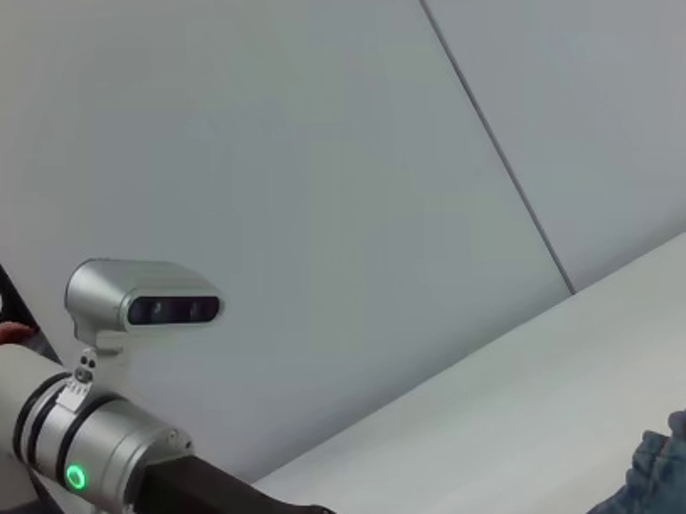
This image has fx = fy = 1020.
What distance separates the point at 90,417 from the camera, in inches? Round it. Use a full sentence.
Measured from the camera, the point at 90,417 is 21 in away.
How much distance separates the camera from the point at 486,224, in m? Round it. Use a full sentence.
The camera is separated from the point at 486,224 by 0.84 m.
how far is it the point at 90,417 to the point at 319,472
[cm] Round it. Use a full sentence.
The point at 319,472 lies at a distance from the point at 90,417 of about 27 cm.
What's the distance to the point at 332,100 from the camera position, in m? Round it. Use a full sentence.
From the lens, the point at 332,100 is about 0.81 m away.
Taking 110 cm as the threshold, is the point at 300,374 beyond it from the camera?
no
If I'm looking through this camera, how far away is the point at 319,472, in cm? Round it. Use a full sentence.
The point at 319,472 has a depth from the camera of 76 cm.
